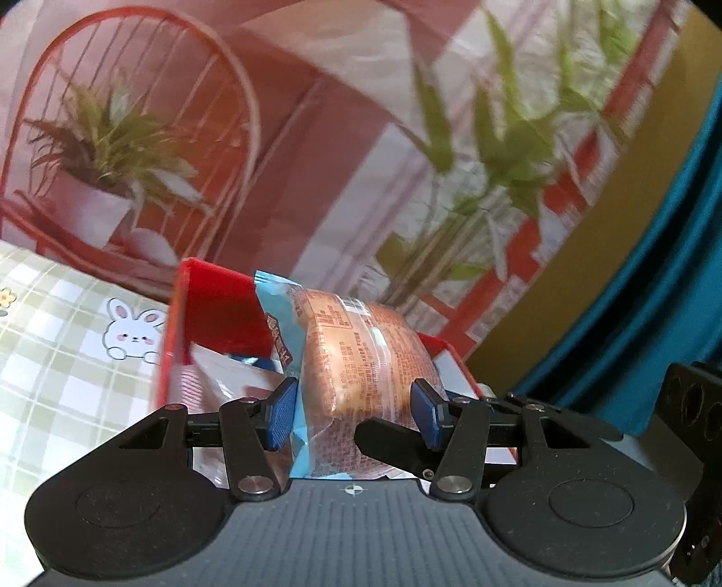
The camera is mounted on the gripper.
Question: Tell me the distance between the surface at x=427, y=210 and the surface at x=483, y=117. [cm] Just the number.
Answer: 16

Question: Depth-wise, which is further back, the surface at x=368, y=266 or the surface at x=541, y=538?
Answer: surface at x=368, y=266

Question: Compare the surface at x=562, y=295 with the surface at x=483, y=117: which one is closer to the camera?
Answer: surface at x=483, y=117

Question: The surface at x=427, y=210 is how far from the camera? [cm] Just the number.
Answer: 46

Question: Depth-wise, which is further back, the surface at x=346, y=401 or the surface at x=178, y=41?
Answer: surface at x=178, y=41

